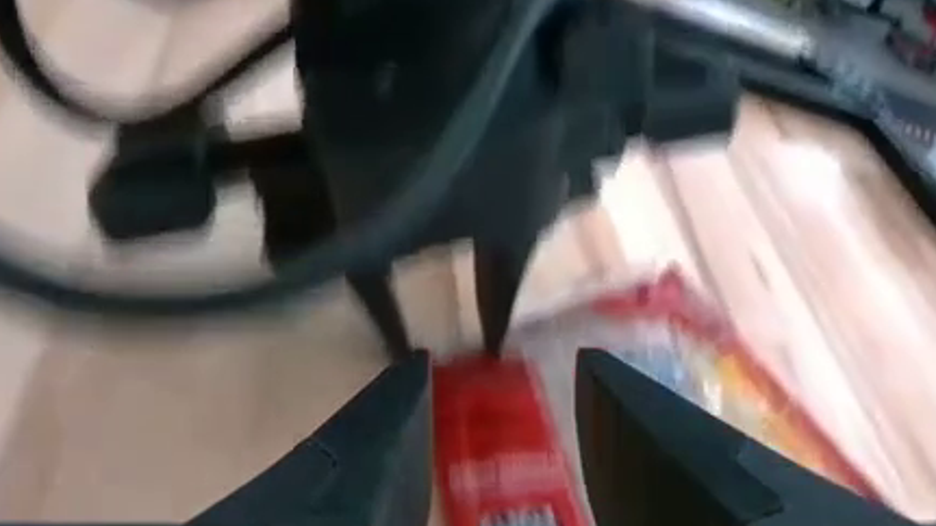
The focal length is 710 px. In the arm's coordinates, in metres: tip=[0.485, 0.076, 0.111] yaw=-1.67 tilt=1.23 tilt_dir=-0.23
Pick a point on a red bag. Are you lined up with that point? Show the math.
Red bag: pixel (502, 468)
Where the gripper would land if lowered straight down: below the image
Error right in the image ≈ 0.043 m
Error up in the image ≈ 0.050 m
Image right, in the arm's axes = (cos(yaw), sin(yaw)) = (cos(-1.67), sin(-1.67)) = (-0.099, -0.995)
Image up, in the arm's axes = (-sin(yaw), cos(yaw)) = (0.995, -0.099)
Move = error right · image right + error up · image up = 0.043 · (-0.099, -0.995) + 0.050 · (0.995, -0.099) = (0.045, -0.048) m
New position = tip + move = (0.485, 0.076) + (0.045, -0.048) = (0.530, 0.028) m
Distance to move = √(0.045² + (-0.048)²) = 0.066 m
Lined up (within 0.02 m)? 0.066 ≥ 0.02, so no
